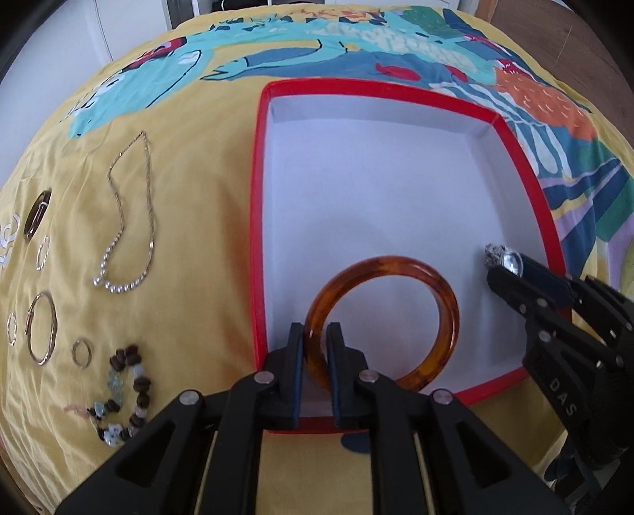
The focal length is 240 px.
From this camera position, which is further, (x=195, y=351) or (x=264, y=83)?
(x=264, y=83)

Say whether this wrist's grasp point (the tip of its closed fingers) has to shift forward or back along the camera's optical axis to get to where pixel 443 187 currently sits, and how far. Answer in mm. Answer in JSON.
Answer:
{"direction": "forward", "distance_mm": 23}

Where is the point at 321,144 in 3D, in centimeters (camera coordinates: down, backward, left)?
(-8.8, -16.0, -0.5)

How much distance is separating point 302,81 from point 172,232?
0.135m

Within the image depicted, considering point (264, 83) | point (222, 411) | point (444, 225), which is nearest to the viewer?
point (222, 411)

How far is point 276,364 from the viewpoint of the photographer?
88 mm

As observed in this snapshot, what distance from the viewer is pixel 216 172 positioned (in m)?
0.156

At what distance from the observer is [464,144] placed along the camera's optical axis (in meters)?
0.166

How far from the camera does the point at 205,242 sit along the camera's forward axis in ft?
0.446

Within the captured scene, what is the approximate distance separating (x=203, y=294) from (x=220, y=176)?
8.5 cm

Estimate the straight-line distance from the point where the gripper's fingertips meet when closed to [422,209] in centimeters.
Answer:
10.4

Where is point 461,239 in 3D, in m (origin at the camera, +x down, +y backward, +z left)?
(-0.018, -0.142, -0.099)

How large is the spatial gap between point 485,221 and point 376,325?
11.8 cm

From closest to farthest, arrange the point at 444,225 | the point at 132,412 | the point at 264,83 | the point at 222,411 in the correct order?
the point at 222,411 → the point at 132,412 → the point at 444,225 → the point at 264,83

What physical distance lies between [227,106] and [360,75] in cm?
15.6

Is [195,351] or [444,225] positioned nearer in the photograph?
[195,351]

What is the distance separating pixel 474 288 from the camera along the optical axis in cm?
13.1

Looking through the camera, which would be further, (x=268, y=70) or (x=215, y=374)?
(x=268, y=70)

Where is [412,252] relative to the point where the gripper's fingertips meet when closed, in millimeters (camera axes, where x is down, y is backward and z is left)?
(-43, -6, -59)

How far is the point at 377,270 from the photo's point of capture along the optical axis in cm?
11.6

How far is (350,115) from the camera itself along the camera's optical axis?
16.2 centimetres

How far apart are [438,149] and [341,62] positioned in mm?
195

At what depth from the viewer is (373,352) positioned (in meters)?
0.117

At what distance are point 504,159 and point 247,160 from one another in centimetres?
21.4

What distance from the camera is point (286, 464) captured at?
0.092m

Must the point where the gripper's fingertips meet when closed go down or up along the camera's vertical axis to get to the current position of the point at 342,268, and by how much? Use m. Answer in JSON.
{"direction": "up", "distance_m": 0.034}

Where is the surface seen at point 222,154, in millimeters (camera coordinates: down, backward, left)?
(-85, -162, 70)
